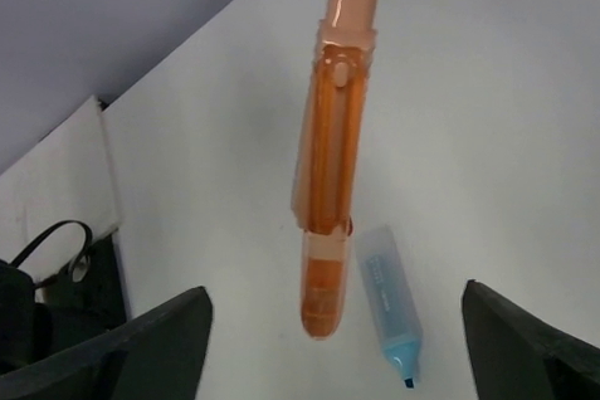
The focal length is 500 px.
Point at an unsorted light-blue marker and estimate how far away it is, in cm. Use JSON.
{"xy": [396, 322], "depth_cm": 30.6}
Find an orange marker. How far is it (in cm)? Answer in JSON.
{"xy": [346, 35], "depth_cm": 10.1}
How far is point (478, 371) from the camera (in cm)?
13.1
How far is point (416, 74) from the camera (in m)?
0.364
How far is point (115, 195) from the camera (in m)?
0.486
